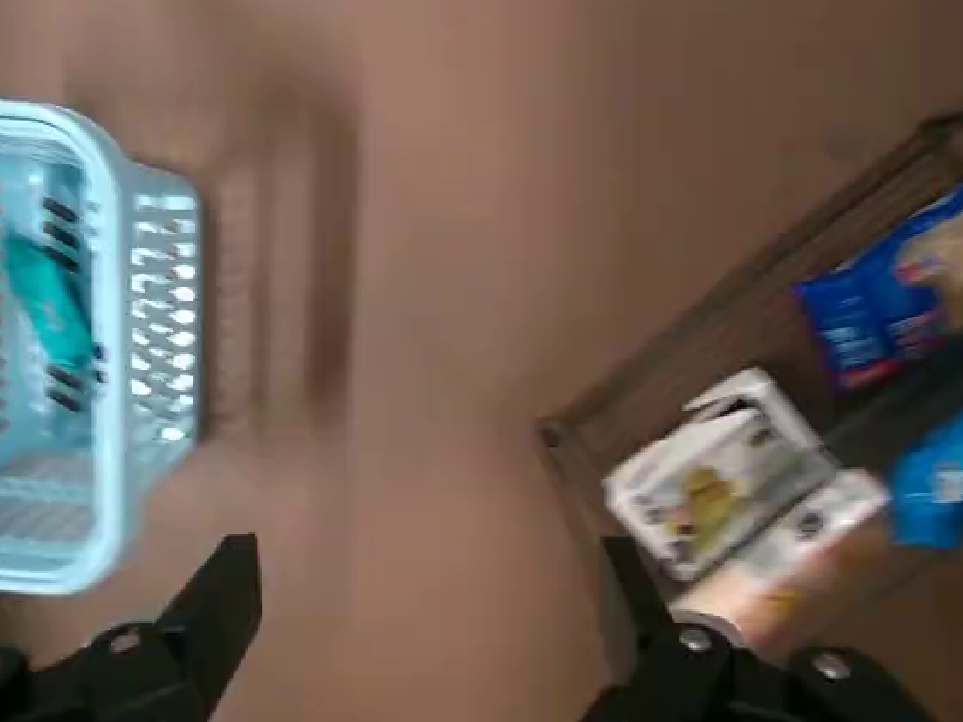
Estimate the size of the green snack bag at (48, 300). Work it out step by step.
Physical span ≈ 13.2 cm
Edge pixels: (13, 233), (83, 364)
Span in the image = √((83 − 13)² + (364 − 233)²) = 149 px
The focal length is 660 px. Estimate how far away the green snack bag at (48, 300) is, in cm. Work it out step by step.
Depth = focal length × physical span / span in the image = 660 × 13.2 / 149 = 58.5 cm
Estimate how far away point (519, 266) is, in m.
0.57
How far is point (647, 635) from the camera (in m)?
0.11
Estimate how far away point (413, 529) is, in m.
0.61
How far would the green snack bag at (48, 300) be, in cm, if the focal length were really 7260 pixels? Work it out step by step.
Depth = focal length × physical span / span in the image = 7260 × 13.2 / 149 = 643.2 cm
